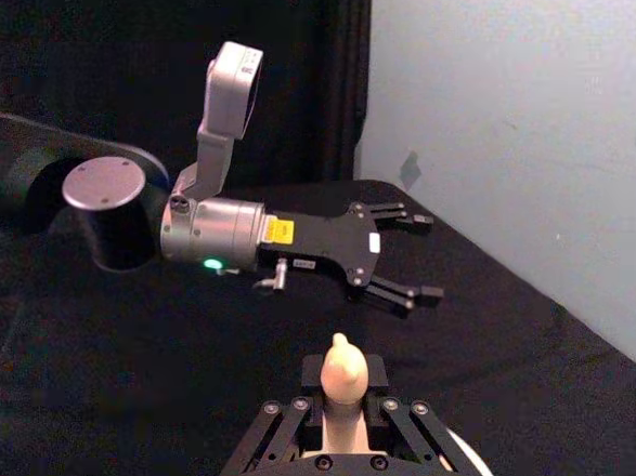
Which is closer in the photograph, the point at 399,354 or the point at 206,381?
the point at 206,381

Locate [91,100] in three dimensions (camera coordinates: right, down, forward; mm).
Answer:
(-420, -257, 787)

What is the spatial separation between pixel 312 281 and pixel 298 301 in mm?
46

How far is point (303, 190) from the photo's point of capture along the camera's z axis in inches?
31.74

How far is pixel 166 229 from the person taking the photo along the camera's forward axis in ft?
1.064

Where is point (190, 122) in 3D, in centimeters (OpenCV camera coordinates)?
(-25.9, -23.4, 86.3)

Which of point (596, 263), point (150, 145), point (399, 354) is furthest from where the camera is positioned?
point (150, 145)

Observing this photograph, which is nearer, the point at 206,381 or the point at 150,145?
the point at 206,381

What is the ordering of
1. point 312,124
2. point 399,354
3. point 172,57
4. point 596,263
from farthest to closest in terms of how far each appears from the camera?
point 312,124 → point 172,57 → point 596,263 → point 399,354

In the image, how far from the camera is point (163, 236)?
0.325 meters

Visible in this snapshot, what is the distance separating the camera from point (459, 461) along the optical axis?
4.41 inches

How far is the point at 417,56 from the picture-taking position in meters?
0.723

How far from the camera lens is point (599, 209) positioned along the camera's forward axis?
453mm

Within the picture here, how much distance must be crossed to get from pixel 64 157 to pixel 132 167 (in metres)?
0.058

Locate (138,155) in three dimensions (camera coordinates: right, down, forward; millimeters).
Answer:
(-150, -69, 355)

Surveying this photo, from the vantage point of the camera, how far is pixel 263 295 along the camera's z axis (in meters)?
0.496

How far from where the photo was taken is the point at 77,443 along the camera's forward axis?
1.033ft

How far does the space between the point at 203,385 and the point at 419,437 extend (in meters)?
0.291

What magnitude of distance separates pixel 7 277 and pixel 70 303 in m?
0.101

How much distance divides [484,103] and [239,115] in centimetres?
46.7

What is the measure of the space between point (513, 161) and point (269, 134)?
21.08 inches

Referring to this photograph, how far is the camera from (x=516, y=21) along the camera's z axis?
52.3cm

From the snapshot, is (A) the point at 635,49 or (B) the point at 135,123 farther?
(B) the point at 135,123
